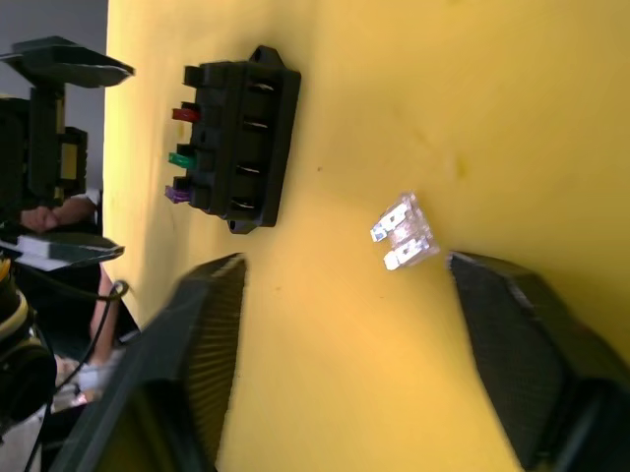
* **lens-to-point at 520,296 distance (millimeters):** 71
* **closer to camera (the point at 365,247 vs the point at 52,131):** point at 365,247
* **camera-to-point at 391,289 distance (millimeters):** 116
* **the point at 365,247 to the point at 52,131 dist (millimeters):** 183
* **the point at 337,178/the point at 458,194 closer to camera:** point at 458,194
* **the point at 567,202 ↔ the point at 337,178 distance (millimeters):** 74
* **the point at 567,202 distance to camera (millimeters):** 79
